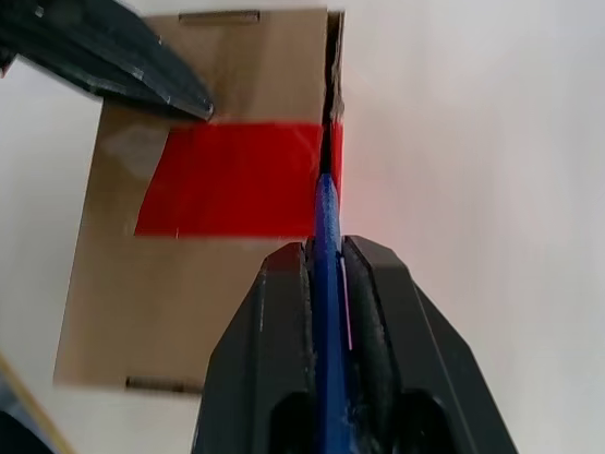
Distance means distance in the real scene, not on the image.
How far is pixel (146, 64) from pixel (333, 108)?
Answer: 64 mm.
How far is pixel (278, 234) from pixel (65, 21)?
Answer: 93 mm.
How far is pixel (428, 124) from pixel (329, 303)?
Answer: 163 mm.
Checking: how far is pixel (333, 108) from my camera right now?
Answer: 150 mm.
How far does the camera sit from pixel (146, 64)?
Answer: 138 mm.
